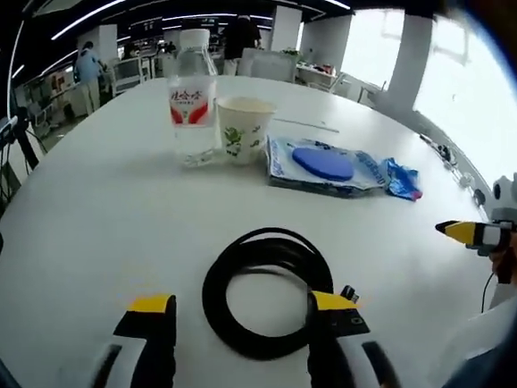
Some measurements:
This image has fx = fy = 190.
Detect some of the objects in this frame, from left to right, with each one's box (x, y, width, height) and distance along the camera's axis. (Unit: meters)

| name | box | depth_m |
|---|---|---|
| office chair | [111, 57, 34, 40] | 1.727 |
| clear plastic bottle | [169, 30, 48, 131] | 0.157 |
| coiled black cable | [202, 227, 131, 133] | 0.158 |
| paper cup | [217, 97, 59, 67] | 0.196 |
| office chair | [238, 48, 58, 35] | 1.153 |
| blue wet wipes pack | [267, 136, 153, 63] | 0.258 |

